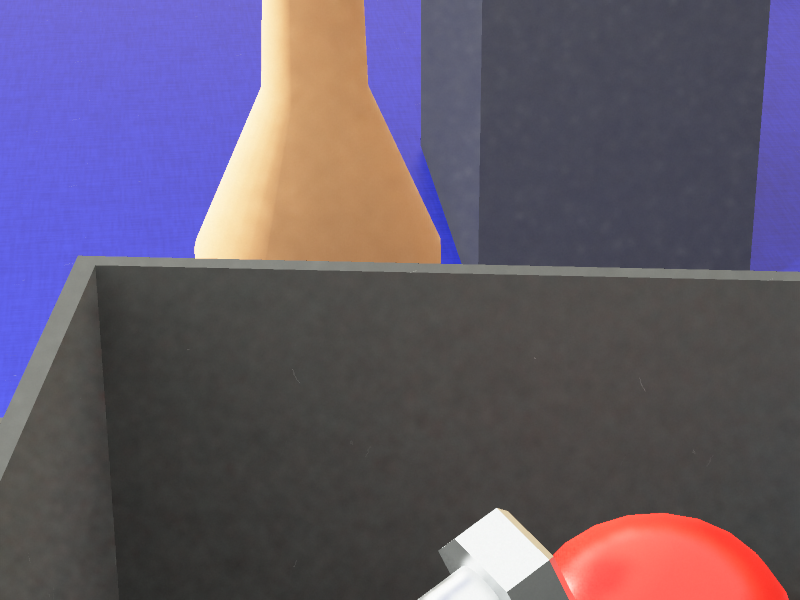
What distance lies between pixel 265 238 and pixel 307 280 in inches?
2.66

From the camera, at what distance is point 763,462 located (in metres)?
0.578

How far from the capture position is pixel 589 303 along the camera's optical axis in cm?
56.0

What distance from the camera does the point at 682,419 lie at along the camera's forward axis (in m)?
0.574

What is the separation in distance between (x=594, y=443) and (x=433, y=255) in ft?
0.316

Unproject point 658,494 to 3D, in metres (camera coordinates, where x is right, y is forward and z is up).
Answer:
(0.071, 0.584, -0.053)

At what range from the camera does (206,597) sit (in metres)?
0.608

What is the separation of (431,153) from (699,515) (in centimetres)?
227.1

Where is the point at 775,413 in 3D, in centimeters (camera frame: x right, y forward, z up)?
(10.1, 57.1, -3.0)

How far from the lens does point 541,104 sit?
2391 mm

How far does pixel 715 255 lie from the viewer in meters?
2.501

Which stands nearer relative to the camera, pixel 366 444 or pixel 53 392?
pixel 53 392

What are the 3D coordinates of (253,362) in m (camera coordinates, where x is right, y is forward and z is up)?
(-0.039, 0.574, -0.017)

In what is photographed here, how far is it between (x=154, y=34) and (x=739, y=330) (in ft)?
9.553

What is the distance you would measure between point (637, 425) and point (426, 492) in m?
0.061

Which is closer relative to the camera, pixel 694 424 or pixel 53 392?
pixel 53 392

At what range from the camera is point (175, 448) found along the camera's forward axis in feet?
1.925

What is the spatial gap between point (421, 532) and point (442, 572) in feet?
0.047

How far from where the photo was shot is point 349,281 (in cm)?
56.1

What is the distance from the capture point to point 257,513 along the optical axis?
1.950ft
